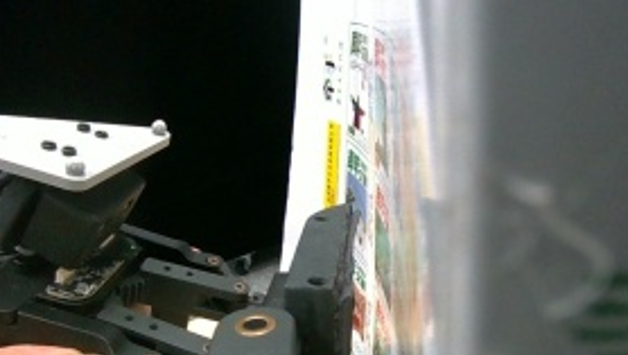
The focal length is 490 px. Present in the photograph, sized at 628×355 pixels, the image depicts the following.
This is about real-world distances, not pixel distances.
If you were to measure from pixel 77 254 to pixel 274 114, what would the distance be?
4.093ft

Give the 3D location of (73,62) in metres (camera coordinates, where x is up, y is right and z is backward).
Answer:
(0.249, -0.520, -1.166)

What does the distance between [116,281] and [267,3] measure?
117.8cm

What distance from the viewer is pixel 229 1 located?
124.8cm

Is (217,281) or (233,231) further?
(233,231)

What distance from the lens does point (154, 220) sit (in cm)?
139.5

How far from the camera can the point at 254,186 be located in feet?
4.886

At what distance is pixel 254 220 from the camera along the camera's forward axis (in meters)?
1.540

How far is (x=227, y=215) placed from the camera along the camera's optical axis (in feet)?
4.885

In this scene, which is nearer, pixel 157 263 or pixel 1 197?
pixel 1 197

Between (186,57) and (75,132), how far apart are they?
110.7 centimetres

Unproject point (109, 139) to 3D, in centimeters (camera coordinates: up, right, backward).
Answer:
(1.5, -8.1, -21.1)

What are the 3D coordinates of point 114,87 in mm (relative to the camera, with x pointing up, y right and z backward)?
(206, -457, -1221)

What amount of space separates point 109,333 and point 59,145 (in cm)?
7.3

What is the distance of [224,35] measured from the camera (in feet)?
4.184

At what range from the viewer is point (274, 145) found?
4.799 ft

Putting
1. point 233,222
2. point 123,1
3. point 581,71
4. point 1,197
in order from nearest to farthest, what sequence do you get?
point 581,71
point 1,197
point 123,1
point 233,222

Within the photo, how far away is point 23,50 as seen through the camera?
1125 mm

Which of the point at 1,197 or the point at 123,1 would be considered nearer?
the point at 1,197

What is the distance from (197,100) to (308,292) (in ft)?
4.183

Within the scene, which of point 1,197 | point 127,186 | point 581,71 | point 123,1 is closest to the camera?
point 581,71

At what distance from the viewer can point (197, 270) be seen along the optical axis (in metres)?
0.241
